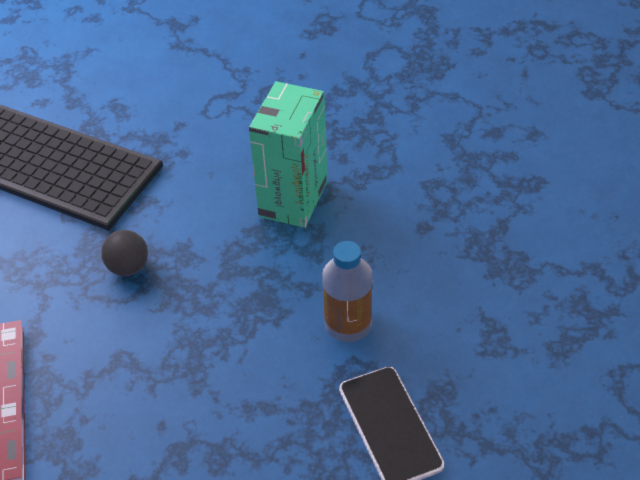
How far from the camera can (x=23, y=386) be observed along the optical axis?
3.946 feet

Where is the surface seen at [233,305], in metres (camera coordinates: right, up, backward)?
(-0.104, -0.079, -1.272)

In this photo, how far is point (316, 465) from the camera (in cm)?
112.6

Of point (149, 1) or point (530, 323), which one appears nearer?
point (530, 323)

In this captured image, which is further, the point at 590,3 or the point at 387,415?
the point at 590,3

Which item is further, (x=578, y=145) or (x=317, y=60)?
(x=317, y=60)

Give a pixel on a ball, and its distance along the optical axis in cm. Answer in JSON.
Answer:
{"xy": [124, 252], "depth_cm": 126.7}

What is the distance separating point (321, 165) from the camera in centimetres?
135.6

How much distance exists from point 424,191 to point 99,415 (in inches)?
19.97

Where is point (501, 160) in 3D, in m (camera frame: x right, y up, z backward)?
(0.243, 0.107, -1.422)

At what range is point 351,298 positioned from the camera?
1.171m

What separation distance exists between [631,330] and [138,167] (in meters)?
0.663

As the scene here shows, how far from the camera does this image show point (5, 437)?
1.144 m

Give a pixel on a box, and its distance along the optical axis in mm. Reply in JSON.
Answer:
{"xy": [289, 153], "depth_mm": 1259}

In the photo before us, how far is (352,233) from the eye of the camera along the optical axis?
4.406 ft

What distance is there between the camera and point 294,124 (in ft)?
4.101

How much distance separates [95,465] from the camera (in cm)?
113.4

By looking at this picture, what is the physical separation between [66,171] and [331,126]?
0.366m

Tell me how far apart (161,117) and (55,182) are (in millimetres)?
188
